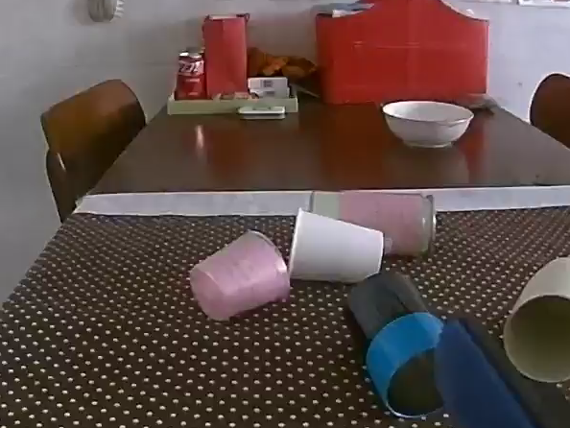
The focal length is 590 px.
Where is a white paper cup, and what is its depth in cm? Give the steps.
Position in the image: (328, 249)
Edge pixels: (331, 281), (342, 220)
Apparent span = √((342 − 331)² + (281 − 220)²) = 62 px
Real span ≈ 6.0 cm
Distance = focal length × real span ÷ apparent span = 590 × 6.0 ÷ 62 = 57.1 cm
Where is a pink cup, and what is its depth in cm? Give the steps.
Position in the image: (237, 279)
Edge pixels: (193, 290), (283, 258)
Apparent span = √((283 − 193)² + (290 − 258)²) = 96 px
Real span ≈ 8.6 cm
Distance = focal length × real span ÷ apparent span = 590 × 8.6 ÷ 96 = 52.9 cm
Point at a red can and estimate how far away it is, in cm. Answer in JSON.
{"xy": [189, 62], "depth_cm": 141.5}
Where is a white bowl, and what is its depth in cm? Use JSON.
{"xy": [424, 123], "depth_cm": 98.3}
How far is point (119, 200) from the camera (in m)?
0.827
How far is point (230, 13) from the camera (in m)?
1.543
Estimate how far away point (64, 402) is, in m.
0.421
